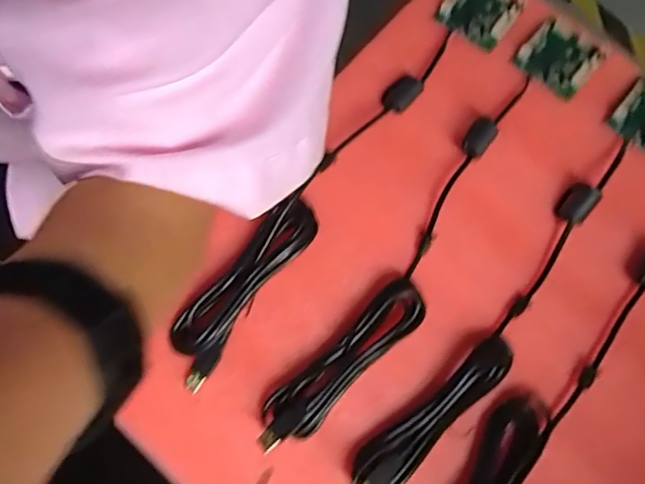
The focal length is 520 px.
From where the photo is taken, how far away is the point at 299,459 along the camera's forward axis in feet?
1.292

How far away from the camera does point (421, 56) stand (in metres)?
0.443

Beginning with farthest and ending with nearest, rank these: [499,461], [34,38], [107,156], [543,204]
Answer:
[543,204]
[499,461]
[107,156]
[34,38]

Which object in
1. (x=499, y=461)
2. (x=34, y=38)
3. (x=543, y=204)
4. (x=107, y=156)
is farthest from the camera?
(x=543, y=204)

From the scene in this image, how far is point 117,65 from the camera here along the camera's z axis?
0.167 meters

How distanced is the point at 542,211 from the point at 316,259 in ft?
0.604

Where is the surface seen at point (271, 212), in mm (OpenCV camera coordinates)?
(-40, -22, 395)

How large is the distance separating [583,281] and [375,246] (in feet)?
0.542

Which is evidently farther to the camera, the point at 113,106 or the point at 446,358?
the point at 446,358

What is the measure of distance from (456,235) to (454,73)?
0.451 feet

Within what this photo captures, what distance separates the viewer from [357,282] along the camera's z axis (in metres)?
0.409

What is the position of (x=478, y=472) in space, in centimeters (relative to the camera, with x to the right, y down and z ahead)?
(10.9, 16.4, 38.1)

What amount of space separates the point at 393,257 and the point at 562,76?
20.5cm

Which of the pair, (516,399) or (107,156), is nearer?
(107,156)

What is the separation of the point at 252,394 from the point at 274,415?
2.4cm

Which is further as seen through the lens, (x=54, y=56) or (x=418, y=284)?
(x=418, y=284)

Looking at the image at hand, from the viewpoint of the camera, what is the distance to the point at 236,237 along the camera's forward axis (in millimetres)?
390

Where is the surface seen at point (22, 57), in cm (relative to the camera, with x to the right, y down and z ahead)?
(-10.1, -6.2, 16.7)

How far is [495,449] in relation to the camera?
381 mm

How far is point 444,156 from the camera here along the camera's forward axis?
16.62 inches

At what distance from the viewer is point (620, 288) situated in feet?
1.371

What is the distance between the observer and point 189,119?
0.191m
